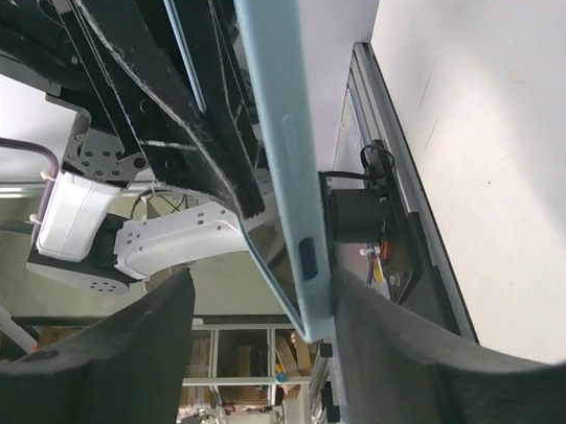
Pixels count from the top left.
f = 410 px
Seen from the camera, pixel (69, 16) lies at a depth of 7.1 inches.
From the viewpoint of this photo, the case at (281, 127) is 3.7 inches away.
Comparing pixel (106, 312) with pixel (7, 37), the nearer to the camera is pixel (7, 37).
Of pixel (461, 102) and pixel (279, 421), the one sitting further away is pixel (279, 421).
As the crow flies, pixel (461, 102) to the case at (281, 127) is 10.3 inches.
Of the two, pixel (347, 321) and pixel (268, 361), the farther is pixel (268, 361).
